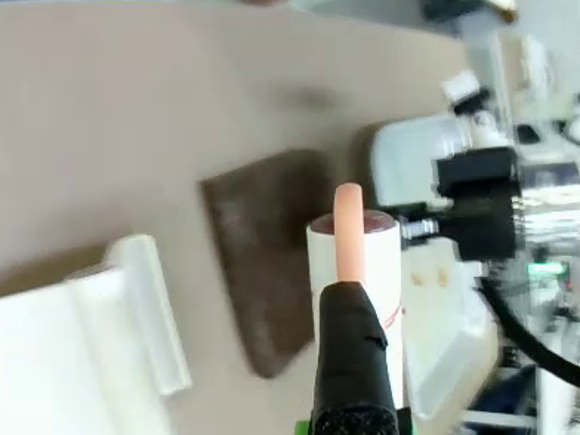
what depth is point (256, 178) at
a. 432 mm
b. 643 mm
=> a. 432 mm
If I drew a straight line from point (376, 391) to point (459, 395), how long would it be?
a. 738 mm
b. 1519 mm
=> a. 738 mm
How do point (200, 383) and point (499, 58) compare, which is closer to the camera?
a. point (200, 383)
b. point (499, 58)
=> a. point (200, 383)
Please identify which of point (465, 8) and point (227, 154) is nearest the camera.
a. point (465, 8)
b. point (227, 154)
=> b. point (227, 154)
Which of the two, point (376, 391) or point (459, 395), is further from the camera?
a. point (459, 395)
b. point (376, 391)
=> a. point (459, 395)
